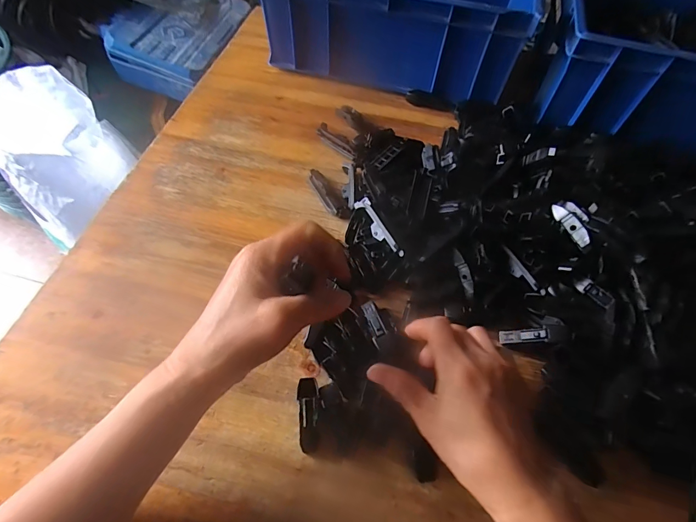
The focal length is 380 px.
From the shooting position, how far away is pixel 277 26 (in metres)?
0.50

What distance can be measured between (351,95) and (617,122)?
1.088ft

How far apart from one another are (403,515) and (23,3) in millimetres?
1421

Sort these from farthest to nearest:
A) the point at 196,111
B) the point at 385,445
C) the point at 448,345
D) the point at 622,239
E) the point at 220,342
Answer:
the point at 196,111
the point at 622,239
the point at 385,445
the point at 448,345
the point at 220,342

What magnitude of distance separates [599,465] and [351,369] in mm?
193

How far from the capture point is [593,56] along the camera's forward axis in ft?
1.32

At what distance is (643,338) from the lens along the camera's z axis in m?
0.30

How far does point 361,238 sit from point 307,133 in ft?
0.61

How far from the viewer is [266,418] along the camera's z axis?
296 millimetres

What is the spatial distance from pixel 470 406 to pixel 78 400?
0.30 metres

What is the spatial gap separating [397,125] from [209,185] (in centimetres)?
24.5

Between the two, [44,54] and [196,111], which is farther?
[44,54]

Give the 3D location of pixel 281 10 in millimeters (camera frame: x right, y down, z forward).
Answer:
(-84, -313, 475)

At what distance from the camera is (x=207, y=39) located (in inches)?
45.51

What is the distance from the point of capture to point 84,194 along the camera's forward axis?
1.664ft

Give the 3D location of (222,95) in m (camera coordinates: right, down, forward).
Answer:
(-0.171, -0.226, 0.518)

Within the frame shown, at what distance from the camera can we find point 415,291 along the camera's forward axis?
351 mm

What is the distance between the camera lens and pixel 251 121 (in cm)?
48.5

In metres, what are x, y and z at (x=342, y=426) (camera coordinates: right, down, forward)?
(-0.004, 0.126, 0.289)

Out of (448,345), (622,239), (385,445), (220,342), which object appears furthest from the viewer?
(622,239)

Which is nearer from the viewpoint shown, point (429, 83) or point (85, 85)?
point (429, 83)

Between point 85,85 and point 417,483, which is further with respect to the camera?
point 85,85

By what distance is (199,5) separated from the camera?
1.22 meters
